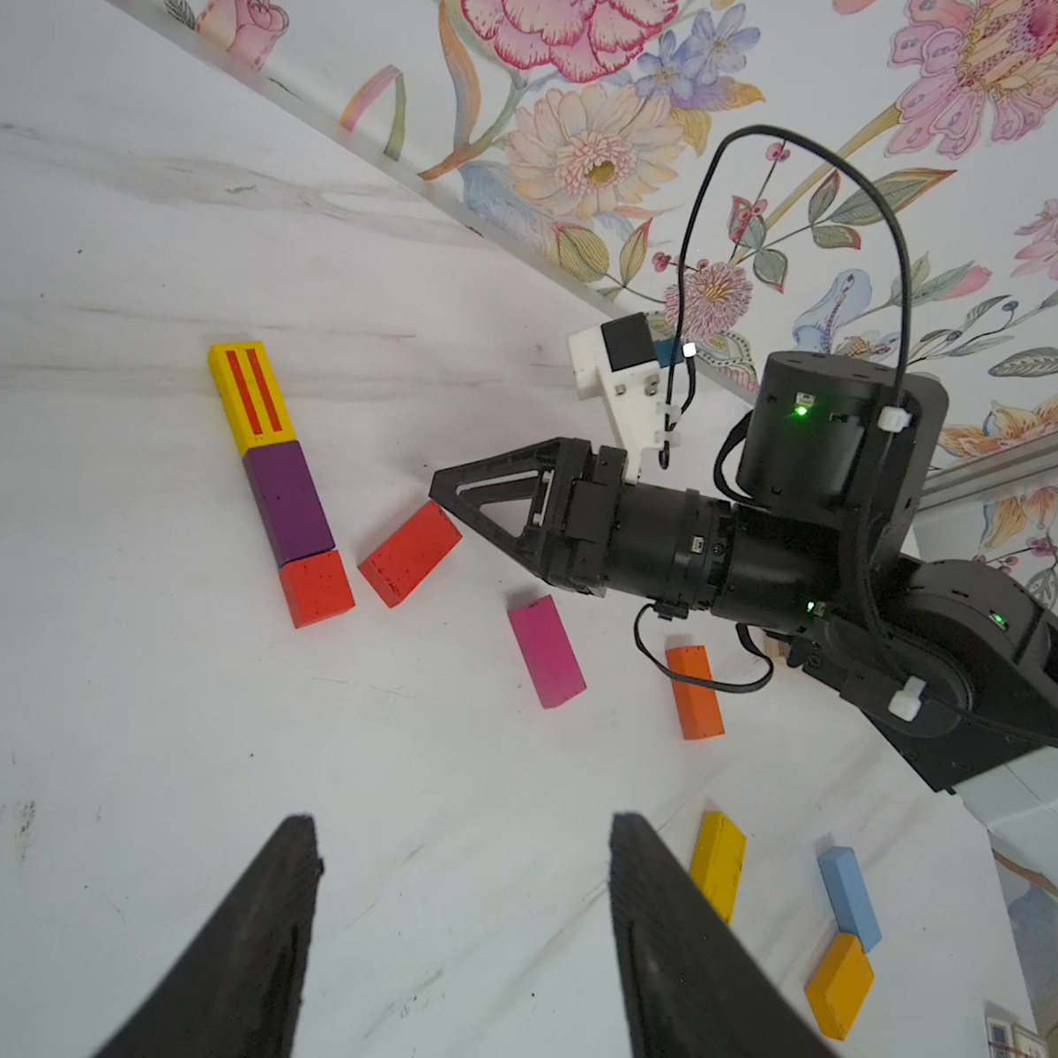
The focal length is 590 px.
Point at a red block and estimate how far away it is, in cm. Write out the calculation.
Position in the image: (311, 578)
Edges: (286, 598), (347, 579)
Size in pixels = √((347 − 286)² + (598 − 579)²) = 64 px
True size ≈ 3.1 cm
Distance from the camera = focal length × true size ÷ size in pixels = 590 × 3.1 ÷ 64 = 28.6 cm
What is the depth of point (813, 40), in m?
0.41
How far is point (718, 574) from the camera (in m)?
0.28
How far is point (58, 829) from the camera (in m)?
0.23
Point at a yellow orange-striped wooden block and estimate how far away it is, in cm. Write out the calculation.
Position in the image: (247, 383)
Edges: (234, 344), (268, 444)
Size in pixels = √((268 − 234)² + (444 − 344)²) = 106 px
True size ≈ 5.6 cm
Distance from the camera = focal length × true size ÷ size in pixels = 590 × 5.6 ÷ 106 = 31.2 cm
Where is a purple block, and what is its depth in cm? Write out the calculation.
Position in the image: (294, 519)
Edges: (268, 445), (306, 556)
Size in pixels = √((306 − 268)² + (556 − 445)²) = 117 px
True size ≈ 5.9 cm
Distance from the camera = focal length × true size ÷ size in pixels = 590 × 5.9 ÷ 117 = 29.8 cm
